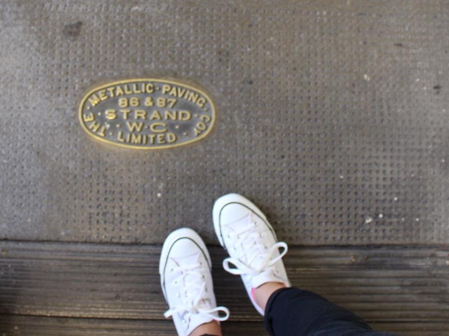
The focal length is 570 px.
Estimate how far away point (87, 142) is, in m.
1.07
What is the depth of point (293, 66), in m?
1.09
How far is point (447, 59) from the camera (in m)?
1.11
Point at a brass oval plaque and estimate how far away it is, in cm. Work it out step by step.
Location: (147, 113)
Endpoints: (79, 112), (214, 114)
Apparent span = √((214 − 79)² + (114 − 112)²) = 135 px
Physical span ≈ 25.4 cm
Distance = focal length × physical span / apparent span = 570 × 25.4 / 135 = 107.2 cm
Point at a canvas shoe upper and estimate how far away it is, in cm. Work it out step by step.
Location: (248, 243)
Endpoints: (225, 195), (263, 313)
Apparent span = √((263 − 225)² + (313 − 195)²) = 124 px
Physical span ≈ 23.2 cm
Distance = focal length × physical span / apparent span = 570 × 23.2 / 124 = 106.6 cm
